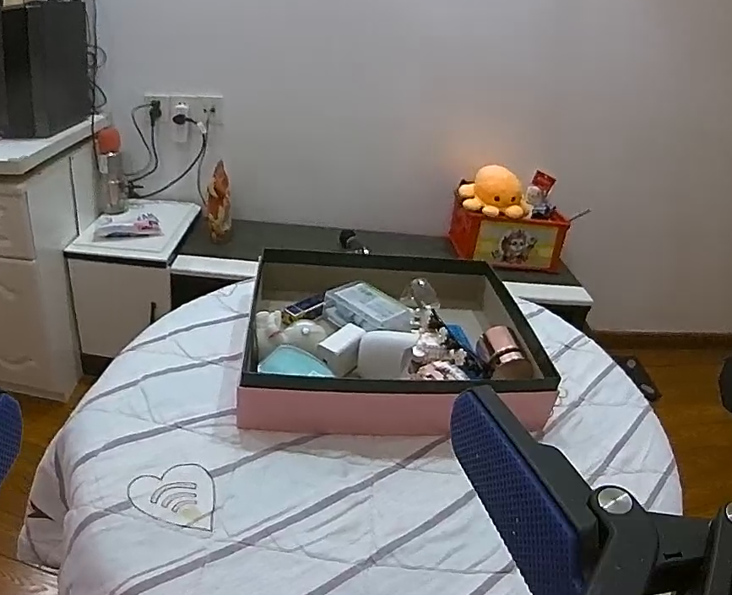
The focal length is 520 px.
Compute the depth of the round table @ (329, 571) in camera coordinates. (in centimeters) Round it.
about 31cm
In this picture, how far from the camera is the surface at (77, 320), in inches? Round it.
about 52in
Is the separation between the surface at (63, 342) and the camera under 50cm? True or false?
false
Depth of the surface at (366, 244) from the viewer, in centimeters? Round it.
about 152cm
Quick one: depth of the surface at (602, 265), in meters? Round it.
about 1.78m
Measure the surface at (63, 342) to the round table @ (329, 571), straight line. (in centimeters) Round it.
about 124cm
